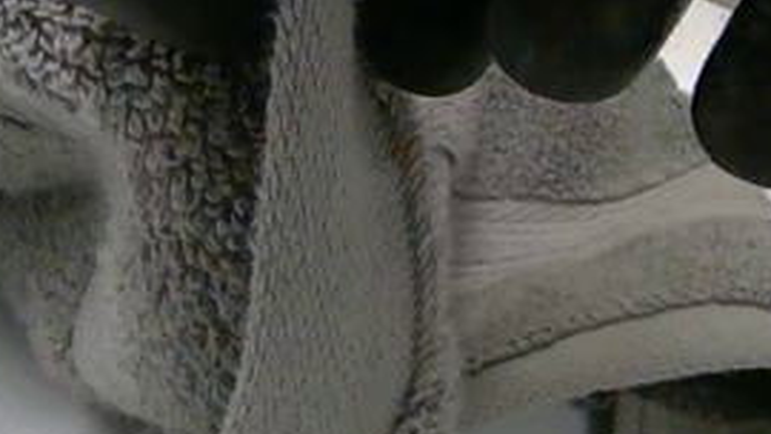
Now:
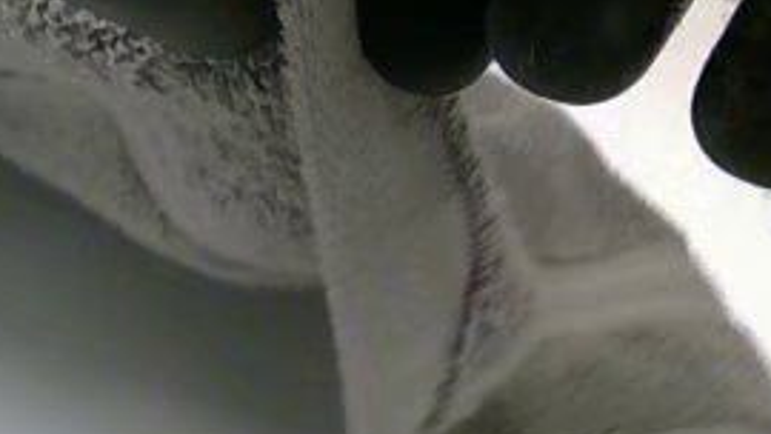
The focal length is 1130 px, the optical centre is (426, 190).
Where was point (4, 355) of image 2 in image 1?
out of view
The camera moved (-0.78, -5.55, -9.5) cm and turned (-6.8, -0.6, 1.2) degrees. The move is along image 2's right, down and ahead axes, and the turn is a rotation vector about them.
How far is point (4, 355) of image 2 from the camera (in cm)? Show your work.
Same point in image 1: out of view, so can't triangulate
Depth ≈ 31.7 cm
